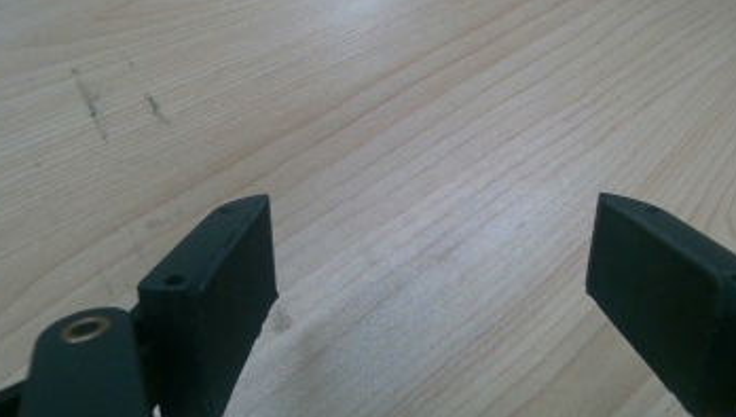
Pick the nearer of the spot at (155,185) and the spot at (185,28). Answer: The spot at (155,185) is closer to the camera.
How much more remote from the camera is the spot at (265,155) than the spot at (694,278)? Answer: 10.5 centimetres.
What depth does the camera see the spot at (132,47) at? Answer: The depth is 20.0 centimetres.
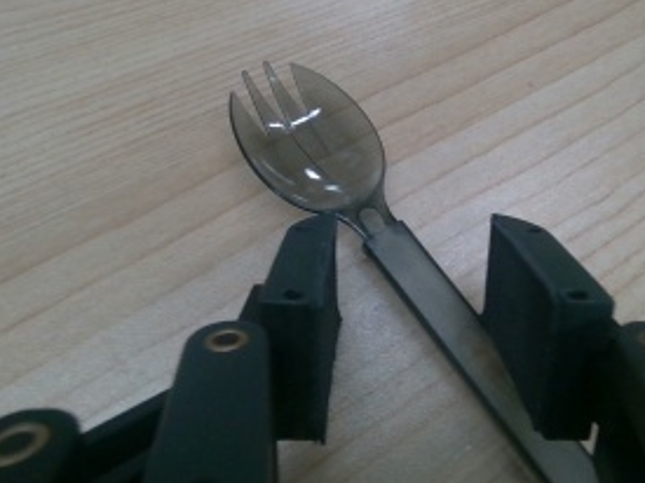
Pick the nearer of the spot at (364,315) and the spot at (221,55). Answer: The spot at (364,315) is closer to the camera.
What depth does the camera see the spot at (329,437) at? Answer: The depth is 10.4 centimetres.
